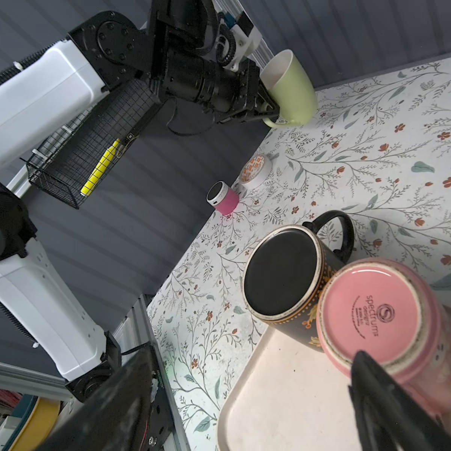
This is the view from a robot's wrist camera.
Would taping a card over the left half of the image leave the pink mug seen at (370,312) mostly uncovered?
yes

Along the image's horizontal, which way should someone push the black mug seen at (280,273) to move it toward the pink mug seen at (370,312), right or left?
right

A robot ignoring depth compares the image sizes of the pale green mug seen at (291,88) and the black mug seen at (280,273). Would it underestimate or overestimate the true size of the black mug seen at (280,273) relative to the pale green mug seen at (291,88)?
overestimate

